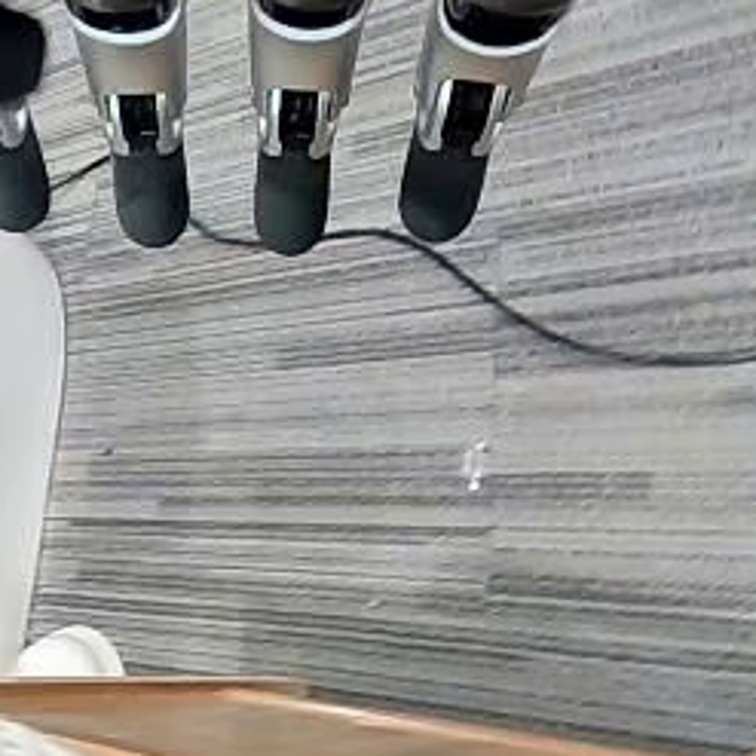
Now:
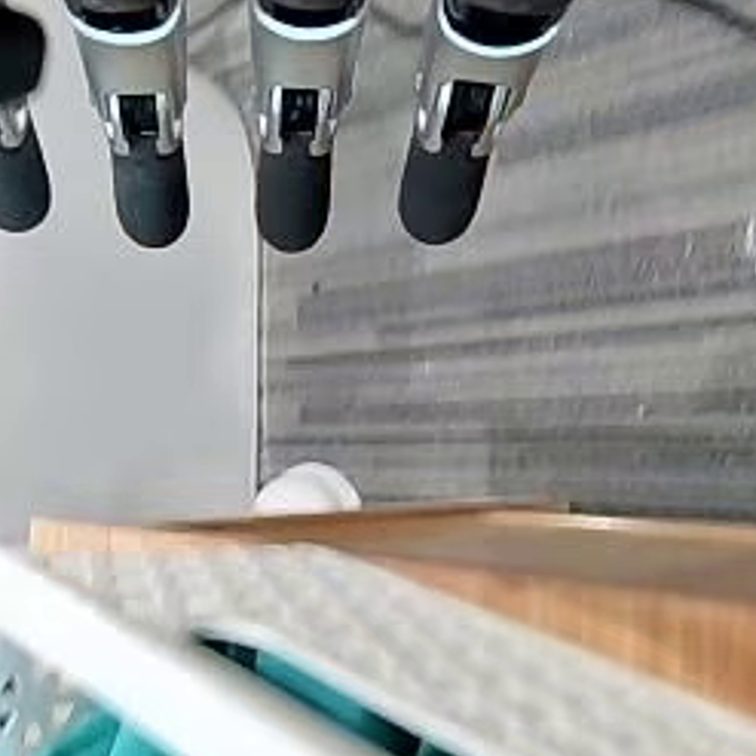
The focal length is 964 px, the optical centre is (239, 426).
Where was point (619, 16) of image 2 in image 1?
[383, 261]
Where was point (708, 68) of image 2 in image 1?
[446, 316]
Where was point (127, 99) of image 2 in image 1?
on the gripper
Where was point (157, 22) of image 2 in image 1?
on the gripper
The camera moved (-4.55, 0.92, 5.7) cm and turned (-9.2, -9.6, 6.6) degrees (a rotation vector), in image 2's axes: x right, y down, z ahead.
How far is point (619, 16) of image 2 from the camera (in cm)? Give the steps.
Same point in image 1: (383, 261)
Lens distortion: small
With the camera's turn undone = (383, 261) rotated by (9.2, 9.6, -6.6) degrees = (533, 59)
Parallax in x = 533 − 619 = -86 px
Pixels from centre = 533 − 239 = 294 px
Depth = (focal length × move right − pixels from centre × move ahead) / parallax = (964 × (-4.55) − 294 × 5.7) / (-86) = (-4386.2 − 1675.8) / (-86) = -6062 / (-86) = 70.5 cm
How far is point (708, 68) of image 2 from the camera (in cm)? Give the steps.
Same point in image 1: (446, 316)
Lens distortion: small
With the camera's turn undone = (446, 316) rotated by (9.2, 9.6, -6.6) degrees = (609, 109)
Parallax in x = 609 − 708 = -99 px
Pixels from centre = 609 − 239 = 370 px
Depth = (focal length × move right − pixels from centre × move ahead) / parallax = (964 × (-4.55) − 370 × 5.7) / (-99) = (-4386.2 − 2109) / (-99) = -6495.2 / (-99) = 65.6 cm
